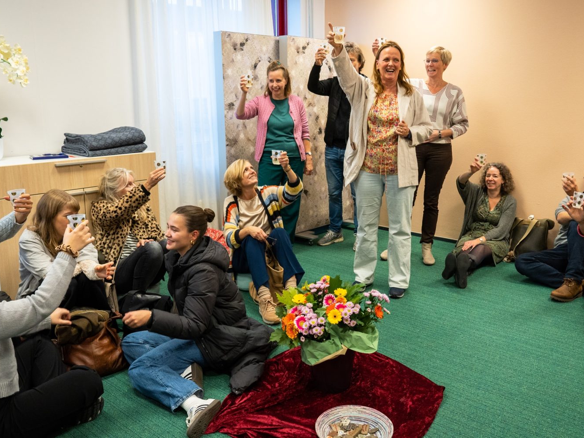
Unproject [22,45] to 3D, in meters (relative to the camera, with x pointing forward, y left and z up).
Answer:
(3.67, 1.80, 1.16)

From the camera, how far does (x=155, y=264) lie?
331cm

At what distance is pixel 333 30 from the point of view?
3092 millimetres

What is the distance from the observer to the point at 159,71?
14.3ft

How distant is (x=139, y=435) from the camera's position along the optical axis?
2217mm

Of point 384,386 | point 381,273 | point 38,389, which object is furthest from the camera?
point 381,273

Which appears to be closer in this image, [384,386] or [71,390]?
[71,390]

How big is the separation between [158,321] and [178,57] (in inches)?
110

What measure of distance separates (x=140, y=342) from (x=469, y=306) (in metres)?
2.03

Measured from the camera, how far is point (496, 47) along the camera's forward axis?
4506 millimetres

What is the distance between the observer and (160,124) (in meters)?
4.39

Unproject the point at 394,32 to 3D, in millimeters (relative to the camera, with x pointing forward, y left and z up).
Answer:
(5071, -944, 1715)

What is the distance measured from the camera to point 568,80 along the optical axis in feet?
13.8

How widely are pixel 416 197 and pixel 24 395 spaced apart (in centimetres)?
391

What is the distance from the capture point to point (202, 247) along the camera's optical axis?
2.49 m

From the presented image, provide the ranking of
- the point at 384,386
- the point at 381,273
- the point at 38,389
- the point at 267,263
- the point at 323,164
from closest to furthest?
the point at 38,389
the point at 384,386
the point at 267,263
the point at 381,273
the point at 323,164

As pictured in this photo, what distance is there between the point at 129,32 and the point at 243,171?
1687 mm

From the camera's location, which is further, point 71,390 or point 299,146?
point 299,146

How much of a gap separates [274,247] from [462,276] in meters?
1.35

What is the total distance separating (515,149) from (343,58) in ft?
6.79

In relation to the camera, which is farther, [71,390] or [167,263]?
[167,263]

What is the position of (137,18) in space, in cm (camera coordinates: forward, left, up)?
(415, 117, 152)

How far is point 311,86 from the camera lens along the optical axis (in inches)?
163
